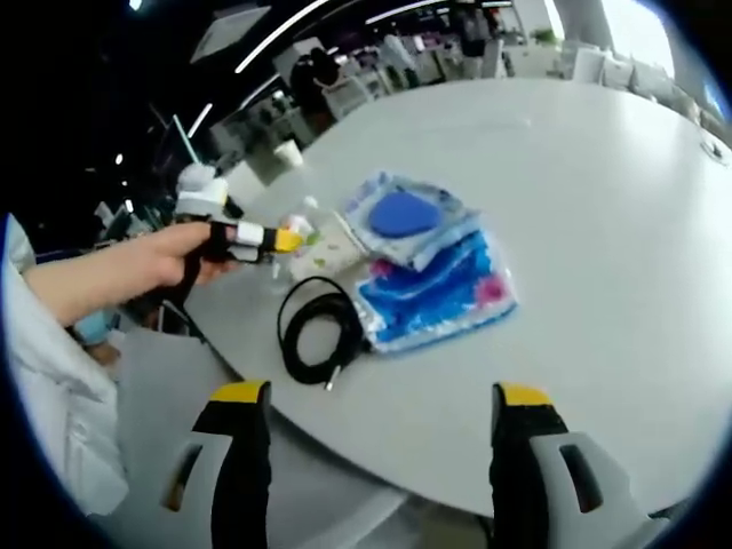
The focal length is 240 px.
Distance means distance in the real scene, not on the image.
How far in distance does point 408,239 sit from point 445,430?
19.8cm

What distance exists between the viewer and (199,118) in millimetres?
3055

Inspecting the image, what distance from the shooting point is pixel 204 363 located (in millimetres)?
314

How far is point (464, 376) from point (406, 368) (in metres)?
0.051

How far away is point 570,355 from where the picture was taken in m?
0.141

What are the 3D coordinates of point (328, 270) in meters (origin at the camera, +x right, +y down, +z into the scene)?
(-0.057, -0.010, 0.282)

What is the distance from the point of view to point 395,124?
1.909 ft

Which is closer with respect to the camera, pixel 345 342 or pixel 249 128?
pixel 345 342

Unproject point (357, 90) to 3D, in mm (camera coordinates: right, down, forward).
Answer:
(-223, -2125, 2122)

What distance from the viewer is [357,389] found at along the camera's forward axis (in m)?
0.204

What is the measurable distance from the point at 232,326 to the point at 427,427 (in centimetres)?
33.4

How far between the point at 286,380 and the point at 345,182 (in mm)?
378

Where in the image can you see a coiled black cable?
(318, 331)

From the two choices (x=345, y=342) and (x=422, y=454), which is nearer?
(x=422, y=454)

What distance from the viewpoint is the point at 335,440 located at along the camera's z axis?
7.10 inches

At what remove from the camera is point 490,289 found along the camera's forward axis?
0.198m

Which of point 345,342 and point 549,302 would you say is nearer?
point 549,302

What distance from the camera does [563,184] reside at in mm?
233
